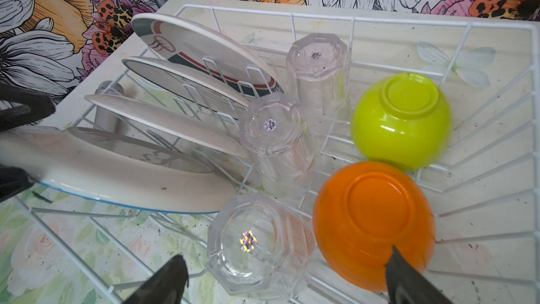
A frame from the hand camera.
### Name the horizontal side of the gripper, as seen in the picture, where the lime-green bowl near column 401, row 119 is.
right

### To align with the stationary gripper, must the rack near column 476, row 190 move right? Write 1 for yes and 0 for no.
0

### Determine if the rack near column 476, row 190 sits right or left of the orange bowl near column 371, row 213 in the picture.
right

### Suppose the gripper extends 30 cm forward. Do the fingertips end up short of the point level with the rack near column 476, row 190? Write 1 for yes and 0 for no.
0

